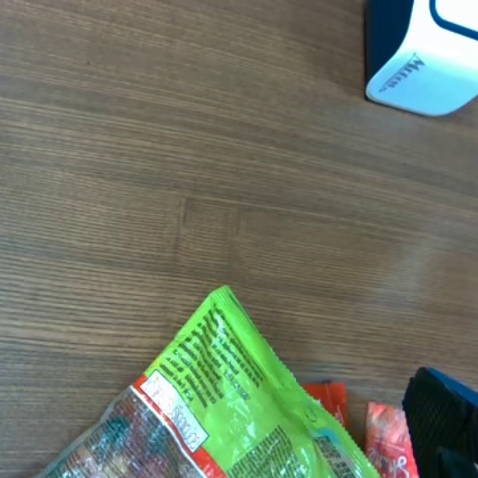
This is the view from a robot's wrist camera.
> How much further along its pointing direction must the tool tip go to reach the level of the green packet seen at x=215, y=417?
9.1cm along the approach axis.
> The red packet seen at x=387, y=440 — how far ahead of the fingertips along the approach axis?
10.9cm from the fingertips.
> Do the fingers need to come up or go down in the wrist cam's view to aim at the green packet seen at x=215, y=417?
It has to go down to point at the green packet seen at x=215, y=417.
> Do we move right or left to line up with the green packet seen at x=215, y=417?
Confirmed: right.
> How far do I need to slide sideways to line up with the red packet seen at x=387, y=440?
11.6cm right to line up with the red packet seen at x=387, y=440.
